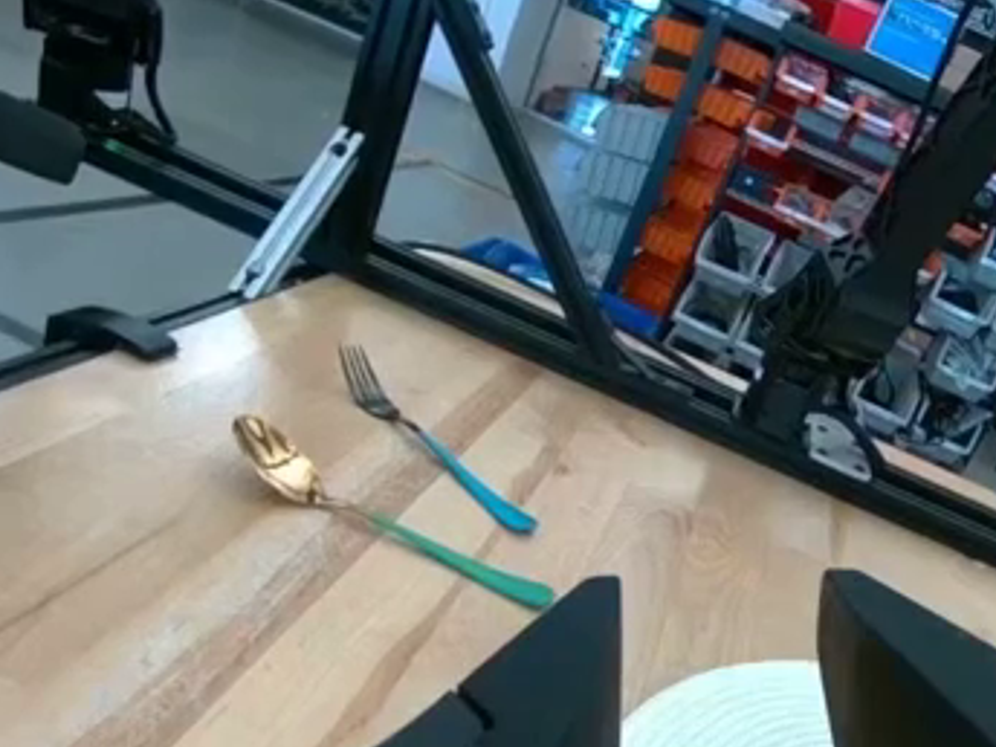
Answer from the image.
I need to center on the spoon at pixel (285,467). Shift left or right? left
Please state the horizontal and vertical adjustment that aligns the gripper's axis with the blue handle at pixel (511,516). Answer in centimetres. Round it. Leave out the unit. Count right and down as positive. [-7, 16]
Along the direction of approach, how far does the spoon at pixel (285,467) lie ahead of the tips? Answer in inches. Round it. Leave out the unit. 12
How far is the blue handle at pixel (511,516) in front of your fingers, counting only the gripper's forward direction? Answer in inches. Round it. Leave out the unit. 14
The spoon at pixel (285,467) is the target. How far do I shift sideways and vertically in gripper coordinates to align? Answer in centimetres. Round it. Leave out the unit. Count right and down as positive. [-17, 11]
